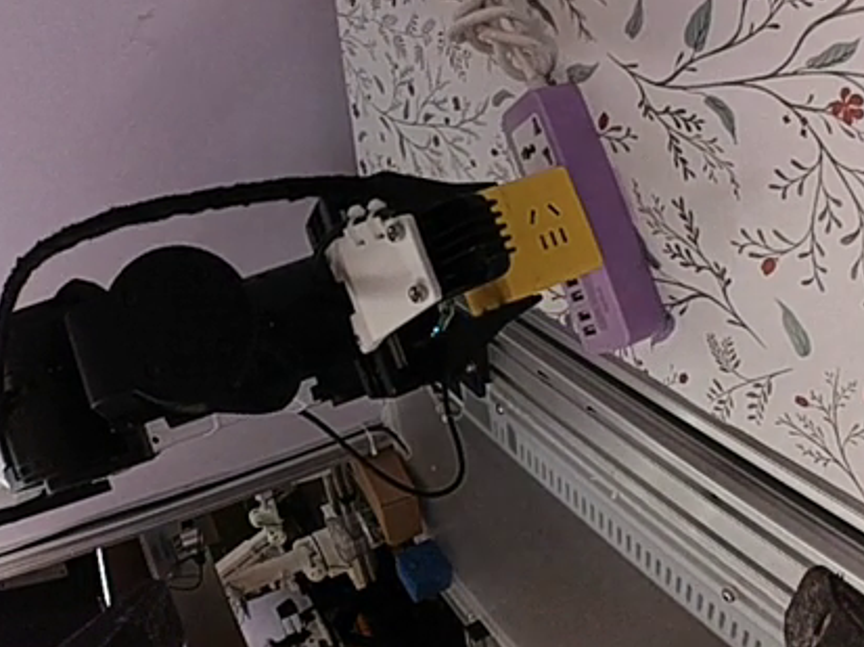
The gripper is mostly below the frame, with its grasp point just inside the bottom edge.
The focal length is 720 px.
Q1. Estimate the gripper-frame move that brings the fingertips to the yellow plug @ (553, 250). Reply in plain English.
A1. Move the gripper 40 mm to the right, 65 mm down and 278 mm forward.

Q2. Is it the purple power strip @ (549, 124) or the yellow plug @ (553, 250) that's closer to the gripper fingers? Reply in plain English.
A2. Closer one's the yellow plug.

